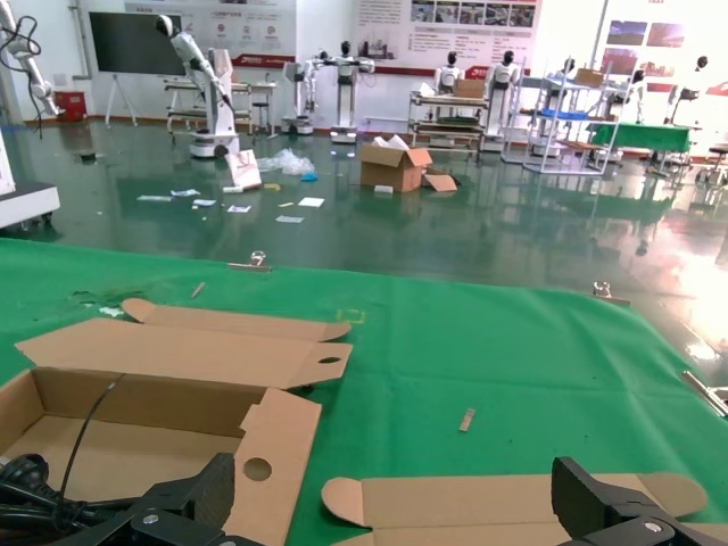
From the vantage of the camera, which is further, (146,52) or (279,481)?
(146,52)

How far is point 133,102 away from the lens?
5.835m

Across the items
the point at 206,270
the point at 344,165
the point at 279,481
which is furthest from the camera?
the point at 344,165

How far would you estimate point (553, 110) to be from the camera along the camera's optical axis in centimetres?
471.9

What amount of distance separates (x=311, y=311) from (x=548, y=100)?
510.8cm

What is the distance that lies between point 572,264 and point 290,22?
4.432m

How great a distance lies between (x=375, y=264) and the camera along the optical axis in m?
2.715

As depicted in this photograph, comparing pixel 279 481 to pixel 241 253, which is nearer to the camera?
pixel 279 481

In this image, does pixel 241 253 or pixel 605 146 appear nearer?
pixel 241 253

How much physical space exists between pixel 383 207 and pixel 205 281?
3075mm

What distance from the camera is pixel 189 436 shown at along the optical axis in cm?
41.1

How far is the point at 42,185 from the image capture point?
2749 mm

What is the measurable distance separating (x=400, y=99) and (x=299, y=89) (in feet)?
4.192

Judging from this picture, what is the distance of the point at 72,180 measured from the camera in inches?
151.35

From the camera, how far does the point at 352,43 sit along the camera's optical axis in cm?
540.4

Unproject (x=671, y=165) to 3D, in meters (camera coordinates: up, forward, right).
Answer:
(1.330, 5.306, 3.675)

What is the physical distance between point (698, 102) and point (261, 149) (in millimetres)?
4891

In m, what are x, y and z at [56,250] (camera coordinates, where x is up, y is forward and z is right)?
(0.044, 0.777, -0.546)

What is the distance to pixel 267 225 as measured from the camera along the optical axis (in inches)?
125.58

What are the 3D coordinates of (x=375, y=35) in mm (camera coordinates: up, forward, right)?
(2917, 5380, 116)

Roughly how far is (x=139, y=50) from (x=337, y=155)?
283.1 centimetres

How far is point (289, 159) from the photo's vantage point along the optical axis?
181.20 inches

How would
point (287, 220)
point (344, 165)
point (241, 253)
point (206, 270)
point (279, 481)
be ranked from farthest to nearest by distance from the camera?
point (344, 165) > point (287, 220) > point (241, 253) > point (206, 270) > point (279, 481)
